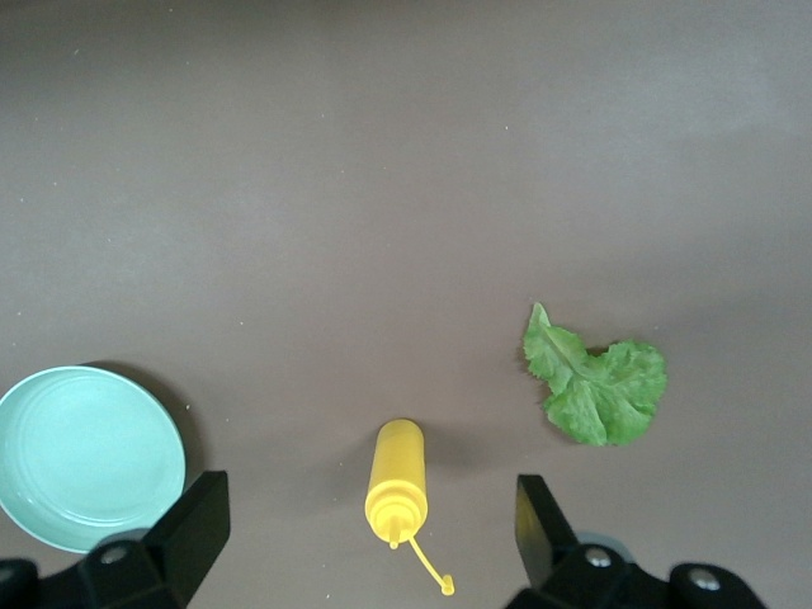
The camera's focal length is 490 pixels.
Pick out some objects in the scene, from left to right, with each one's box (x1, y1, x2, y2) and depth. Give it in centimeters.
turquoise plate: [0, 367, 185, 552]; 50.6 cm
yellow squeeze bottle: [365, 419, 454, 595]; 35.9 cm
green lettuce leaf: [524, 303, 667, 445]; 48.8 cm

